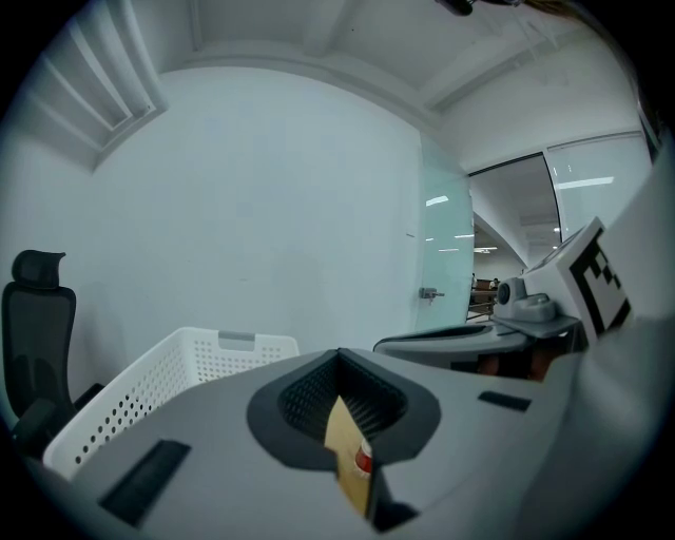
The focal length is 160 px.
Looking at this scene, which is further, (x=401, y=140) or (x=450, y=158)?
(x=450, y=158)

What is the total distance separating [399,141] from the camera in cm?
103.5

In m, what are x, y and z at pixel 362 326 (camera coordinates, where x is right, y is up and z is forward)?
(0.157, -0.350, 0.975)

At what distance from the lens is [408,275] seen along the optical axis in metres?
1.112

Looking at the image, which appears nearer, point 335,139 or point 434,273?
point 335,139

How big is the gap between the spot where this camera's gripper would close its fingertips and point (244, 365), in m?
0.319

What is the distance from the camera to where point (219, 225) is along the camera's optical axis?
639 mm

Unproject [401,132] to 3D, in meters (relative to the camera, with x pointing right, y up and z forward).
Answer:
(0.542, 1.186, 1.045)

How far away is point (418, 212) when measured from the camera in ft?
3.700

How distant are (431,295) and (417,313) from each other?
17.0 centimetres

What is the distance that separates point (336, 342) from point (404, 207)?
1036 mm

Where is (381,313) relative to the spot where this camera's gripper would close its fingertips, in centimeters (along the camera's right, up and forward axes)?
(28.6, -23.2, 92.1)

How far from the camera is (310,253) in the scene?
82.4 cm

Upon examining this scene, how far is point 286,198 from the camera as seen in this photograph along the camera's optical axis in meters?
0.756

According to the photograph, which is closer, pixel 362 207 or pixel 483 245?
pixel 362 207

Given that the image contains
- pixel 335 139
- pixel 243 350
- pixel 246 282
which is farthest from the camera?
pixel 335 139

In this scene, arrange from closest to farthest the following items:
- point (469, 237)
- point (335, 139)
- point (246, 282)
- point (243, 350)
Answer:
point (243, 350), point (246, 282), point (335, 139), point (469, 237)

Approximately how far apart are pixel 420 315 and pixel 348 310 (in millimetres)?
572

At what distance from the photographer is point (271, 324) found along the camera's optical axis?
2.492 feet

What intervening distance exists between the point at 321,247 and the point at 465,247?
4.775 ft

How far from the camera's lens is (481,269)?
13.012ft

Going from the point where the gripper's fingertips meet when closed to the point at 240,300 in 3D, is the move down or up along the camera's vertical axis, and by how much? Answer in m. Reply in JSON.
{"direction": "down", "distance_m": 0.086}

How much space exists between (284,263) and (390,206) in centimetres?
79.1

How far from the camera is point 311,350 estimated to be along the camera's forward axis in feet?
2.790

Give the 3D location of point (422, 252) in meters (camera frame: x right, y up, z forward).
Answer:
(0.664, 0.148, 1.156)

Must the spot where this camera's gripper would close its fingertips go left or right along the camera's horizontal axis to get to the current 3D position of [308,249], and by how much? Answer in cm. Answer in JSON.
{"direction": "left", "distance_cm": 16.0}

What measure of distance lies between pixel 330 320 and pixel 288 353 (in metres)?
0.577
